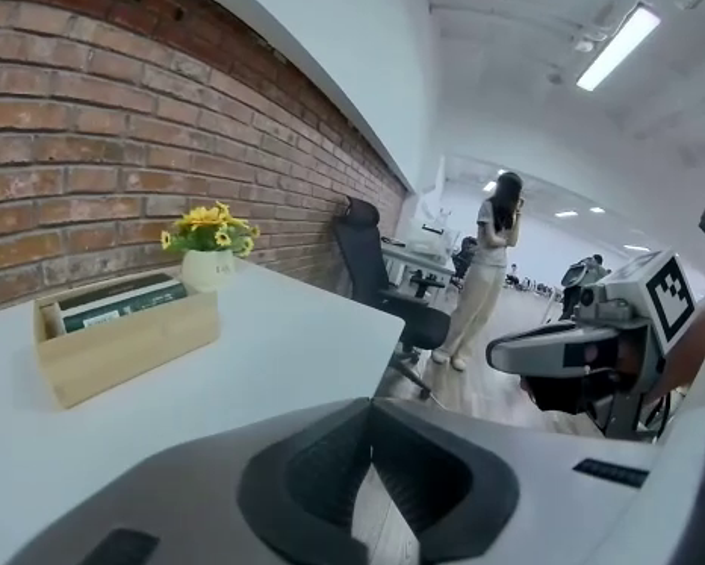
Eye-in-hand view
Q1. Identify the one closer to the camera: the spot at pixel 357,200 or the spot at pixel 409,124. Answer in a sentence.
A1. Of the spot at pixel 357,200 and the spot at pixel 409,124, the one in front from the camera's view is the spot at pixel 357,200.

Q2. What's the range from the camera to the spot at pixel 318,120? Roughly is fine. Answer in a sentence.
A2. The photo places the spot at pixel 318,120 at a depth of 3 feet.

Q3. Give me the direct distance from the spot at pixel 409,124 to the spot at pixel 437,112. Roughly is fine. Answer in a sentence.
A3. The distance of the spot at pixel 409,124 from the spot at pixel 437,112 is about 5 feet.

Q4. What is the distance between the camera and the spot at pixel 495,140? Roughly is fine. Answer in a sentence.
A4. Relative to the camera, the spot at pixel 495,140 sits at a depth of 7 feet.

Q5. Tell me how far it is between the spot at pixel 215,167 and the spot at pixel 357,200. Roughly is fine. Answer in a sentence.
A5. Going straight from the spot at pixel 215,167 to the spot at pixel 357,200 covers 3 feet.

